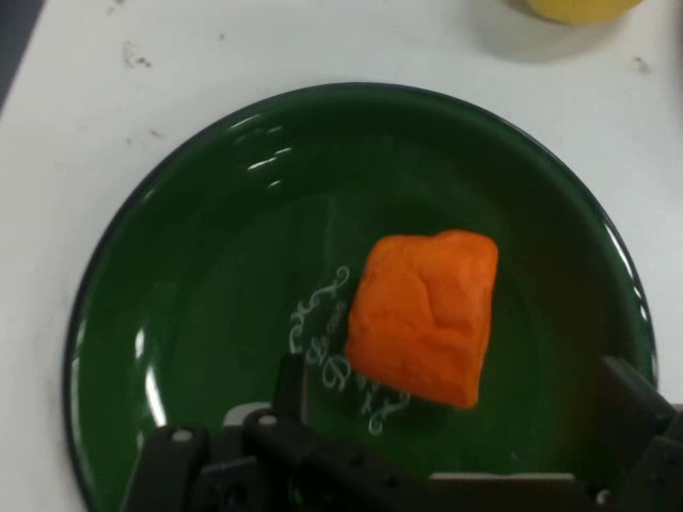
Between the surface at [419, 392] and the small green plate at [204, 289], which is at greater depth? small green plate at [204, 289]
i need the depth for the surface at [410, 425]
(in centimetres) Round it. 26
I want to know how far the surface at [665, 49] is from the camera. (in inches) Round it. 12
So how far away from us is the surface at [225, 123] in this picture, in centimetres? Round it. 28
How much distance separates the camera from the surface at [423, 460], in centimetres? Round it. 26
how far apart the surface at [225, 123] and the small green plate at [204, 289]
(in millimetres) 73
